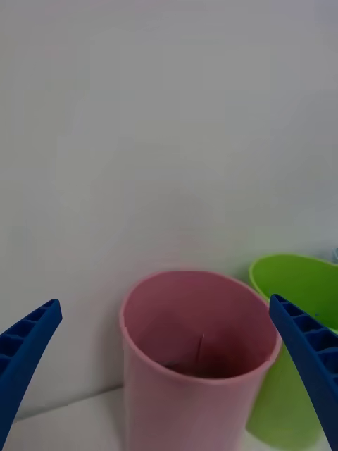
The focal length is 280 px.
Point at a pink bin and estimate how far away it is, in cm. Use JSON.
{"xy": [222, 342], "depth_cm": 38.1}
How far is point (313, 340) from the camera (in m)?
0.113
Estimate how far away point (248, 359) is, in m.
0.344
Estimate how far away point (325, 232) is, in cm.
47.2
